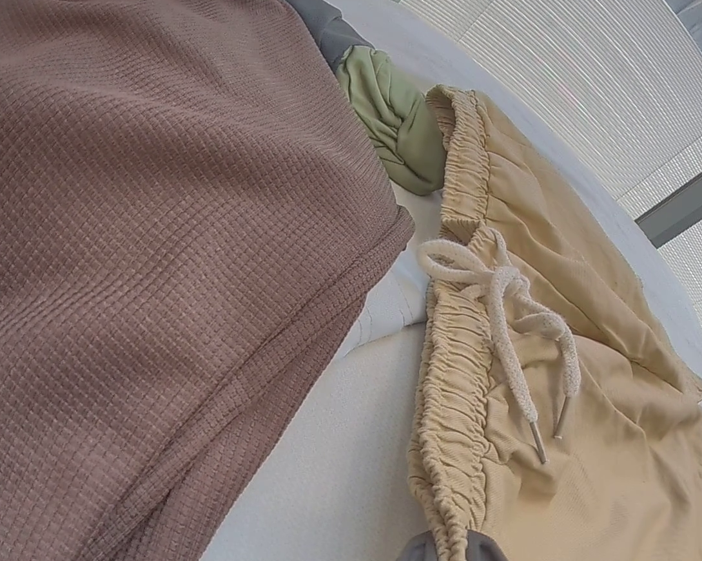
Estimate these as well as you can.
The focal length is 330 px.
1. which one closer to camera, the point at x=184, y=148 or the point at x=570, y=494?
the point at x=184, y=148
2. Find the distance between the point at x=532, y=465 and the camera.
104 mm
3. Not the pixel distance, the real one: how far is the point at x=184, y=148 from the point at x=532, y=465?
162 mm
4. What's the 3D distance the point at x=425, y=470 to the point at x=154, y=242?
102 mm
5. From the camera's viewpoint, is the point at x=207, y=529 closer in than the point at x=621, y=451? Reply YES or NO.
YES
